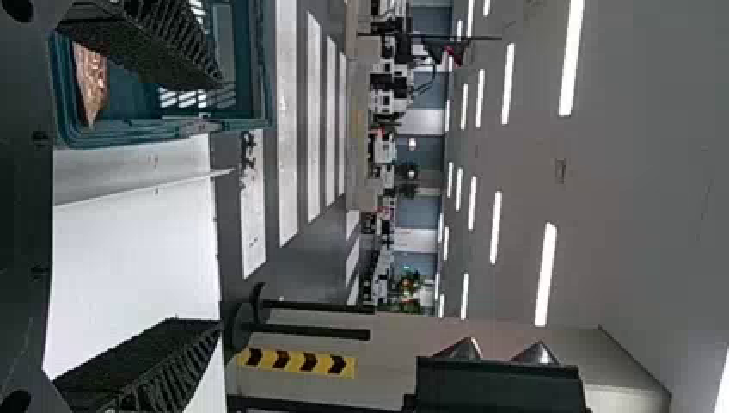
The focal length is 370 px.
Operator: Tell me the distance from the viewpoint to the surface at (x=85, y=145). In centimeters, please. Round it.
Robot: 20 cm
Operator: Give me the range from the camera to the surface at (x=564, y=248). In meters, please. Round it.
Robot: 3.73 m
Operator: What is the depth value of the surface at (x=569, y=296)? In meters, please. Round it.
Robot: 3.55 m
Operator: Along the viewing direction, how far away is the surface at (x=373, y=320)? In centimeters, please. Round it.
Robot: 305 cm
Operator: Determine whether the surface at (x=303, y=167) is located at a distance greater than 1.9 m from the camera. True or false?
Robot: True
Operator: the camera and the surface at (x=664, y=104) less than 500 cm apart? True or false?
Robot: True
